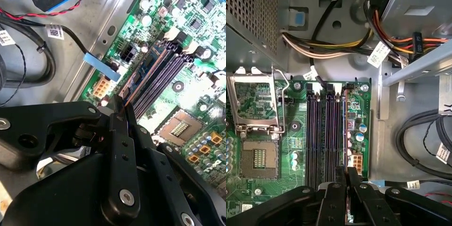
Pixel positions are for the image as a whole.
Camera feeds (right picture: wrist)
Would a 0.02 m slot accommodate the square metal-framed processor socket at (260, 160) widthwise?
no
